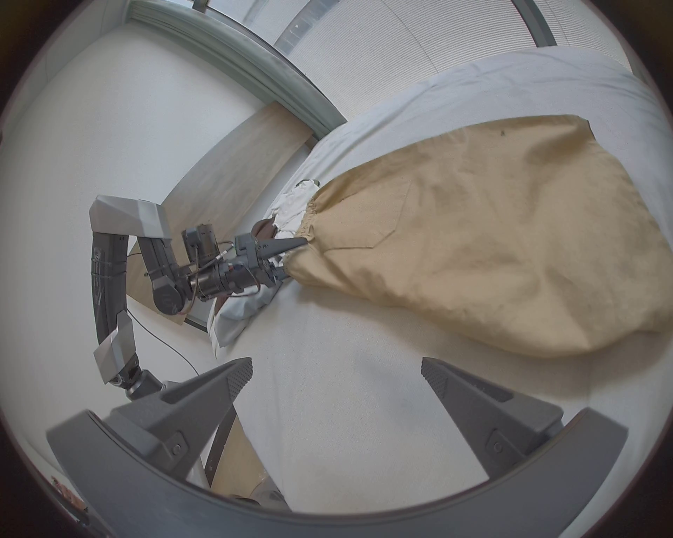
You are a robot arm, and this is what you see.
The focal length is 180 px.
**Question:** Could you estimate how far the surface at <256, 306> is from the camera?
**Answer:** 374 millimeters

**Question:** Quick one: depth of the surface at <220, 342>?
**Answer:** 389 millimeters

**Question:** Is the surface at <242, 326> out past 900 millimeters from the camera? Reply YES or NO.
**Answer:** NO

